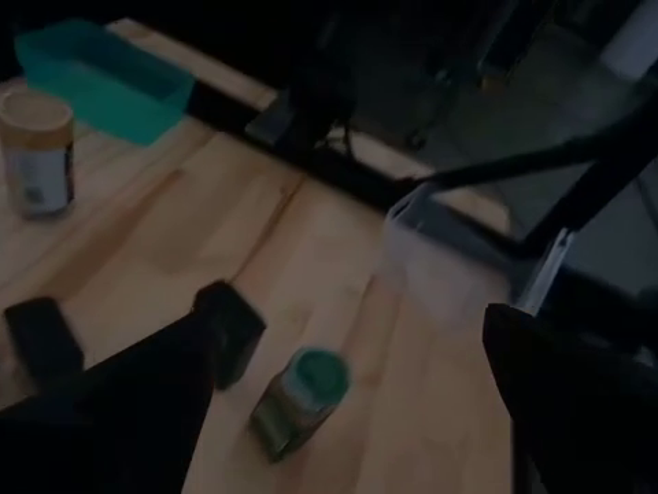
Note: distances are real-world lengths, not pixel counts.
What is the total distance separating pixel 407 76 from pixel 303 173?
2691 mm

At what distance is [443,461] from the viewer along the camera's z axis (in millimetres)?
415

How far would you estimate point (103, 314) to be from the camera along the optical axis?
1.284 ft

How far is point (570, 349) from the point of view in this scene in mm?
81

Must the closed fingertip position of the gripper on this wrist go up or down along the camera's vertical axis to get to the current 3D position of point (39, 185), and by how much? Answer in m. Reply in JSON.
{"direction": "up", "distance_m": 0.076}

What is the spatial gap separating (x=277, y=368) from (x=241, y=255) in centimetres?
14.1

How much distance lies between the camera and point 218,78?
2.477ft

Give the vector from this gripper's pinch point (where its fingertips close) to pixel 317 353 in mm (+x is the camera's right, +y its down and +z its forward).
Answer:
(-15, 56, 208)

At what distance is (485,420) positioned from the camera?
1.528 feet

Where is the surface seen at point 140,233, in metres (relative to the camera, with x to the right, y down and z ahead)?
(-0.202, -0.014, 0.468)

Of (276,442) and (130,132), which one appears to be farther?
(130,132)

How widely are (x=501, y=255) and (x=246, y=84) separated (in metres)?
0.511

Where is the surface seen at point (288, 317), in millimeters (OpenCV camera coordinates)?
(-43, 74, 464)

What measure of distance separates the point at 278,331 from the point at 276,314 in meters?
0.020

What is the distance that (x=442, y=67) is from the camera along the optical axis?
3132 mm

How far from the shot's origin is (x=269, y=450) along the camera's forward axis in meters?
0.353

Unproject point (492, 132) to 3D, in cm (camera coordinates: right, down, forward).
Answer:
(104.1, -72.9, 285.5)

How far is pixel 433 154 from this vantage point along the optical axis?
2452 millimetres

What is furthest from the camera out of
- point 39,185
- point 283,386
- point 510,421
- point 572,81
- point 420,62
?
point 572,81

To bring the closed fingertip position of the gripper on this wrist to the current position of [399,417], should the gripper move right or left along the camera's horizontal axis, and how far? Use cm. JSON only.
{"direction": "right", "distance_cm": 6.1}

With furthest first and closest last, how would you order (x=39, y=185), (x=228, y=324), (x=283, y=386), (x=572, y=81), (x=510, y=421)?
(x=572, y=81) → (x=510, y=421) → (x=39, y=185) → (x=228, y=324) → (x=283, y=386)

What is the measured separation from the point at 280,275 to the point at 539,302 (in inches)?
12.69

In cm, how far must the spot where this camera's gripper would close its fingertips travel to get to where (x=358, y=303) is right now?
40.7

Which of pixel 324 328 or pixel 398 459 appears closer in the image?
pixel 398 459

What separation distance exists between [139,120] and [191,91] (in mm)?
99

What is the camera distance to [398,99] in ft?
9.071

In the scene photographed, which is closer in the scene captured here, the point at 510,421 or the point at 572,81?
the point at 510,421
